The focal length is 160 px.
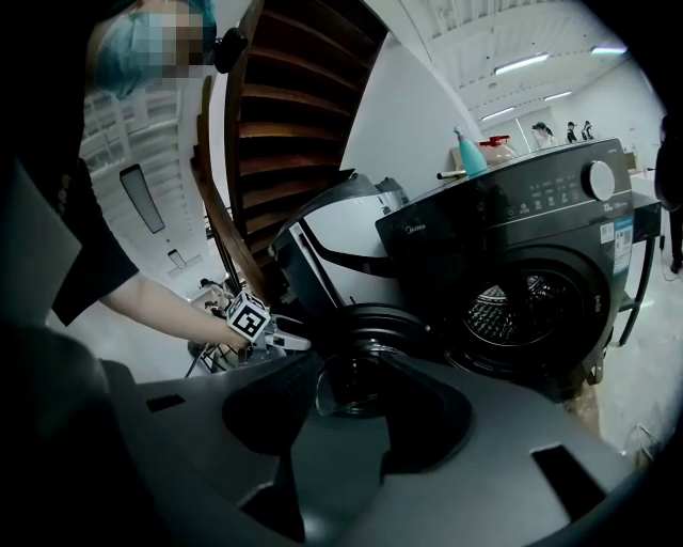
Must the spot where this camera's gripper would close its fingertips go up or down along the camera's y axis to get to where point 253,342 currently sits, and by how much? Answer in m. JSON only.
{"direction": "down", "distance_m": 0.087}

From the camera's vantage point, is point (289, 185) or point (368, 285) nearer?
point (368, 285)

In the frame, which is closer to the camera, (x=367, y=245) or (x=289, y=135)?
(x=367, y=245)

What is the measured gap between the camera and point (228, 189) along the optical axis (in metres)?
1.054

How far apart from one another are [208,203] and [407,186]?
1.926 meters

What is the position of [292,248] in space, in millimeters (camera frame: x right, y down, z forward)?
(-262, -134, 787)

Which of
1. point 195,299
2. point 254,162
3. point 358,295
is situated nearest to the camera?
point 358,295

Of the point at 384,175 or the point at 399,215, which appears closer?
the point at 399,215

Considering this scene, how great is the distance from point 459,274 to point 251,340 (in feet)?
1.530

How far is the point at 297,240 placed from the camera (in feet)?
2.460

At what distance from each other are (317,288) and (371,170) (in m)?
1.467

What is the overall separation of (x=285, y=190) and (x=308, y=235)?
104.6cm

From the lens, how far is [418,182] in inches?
54.52

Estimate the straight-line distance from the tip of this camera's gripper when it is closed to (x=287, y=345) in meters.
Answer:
0.285

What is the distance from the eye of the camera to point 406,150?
4.209ft

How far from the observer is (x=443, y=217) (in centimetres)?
27.9

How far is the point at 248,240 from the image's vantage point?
56.38 inches

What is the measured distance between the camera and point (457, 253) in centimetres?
29.5

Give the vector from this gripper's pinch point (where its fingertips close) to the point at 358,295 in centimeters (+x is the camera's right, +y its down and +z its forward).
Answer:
(6.8, 4.0, 62.1)

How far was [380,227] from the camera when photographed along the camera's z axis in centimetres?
39.5

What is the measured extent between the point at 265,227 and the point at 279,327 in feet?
4.539

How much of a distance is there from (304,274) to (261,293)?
2.727ft

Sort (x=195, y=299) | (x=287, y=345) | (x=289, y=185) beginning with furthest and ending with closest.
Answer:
(x=195, y=299) → (x=289, y=185) → (x=287, y=345)

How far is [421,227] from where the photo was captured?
32.0 cm

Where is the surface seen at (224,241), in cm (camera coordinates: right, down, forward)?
(-110.3, -30.3, 126.7)

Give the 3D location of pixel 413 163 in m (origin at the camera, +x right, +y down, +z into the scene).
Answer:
(0.670, -1.083, 1.321)

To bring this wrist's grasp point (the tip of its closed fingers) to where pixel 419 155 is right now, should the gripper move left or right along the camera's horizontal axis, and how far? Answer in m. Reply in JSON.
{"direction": "right", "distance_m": 0.726}
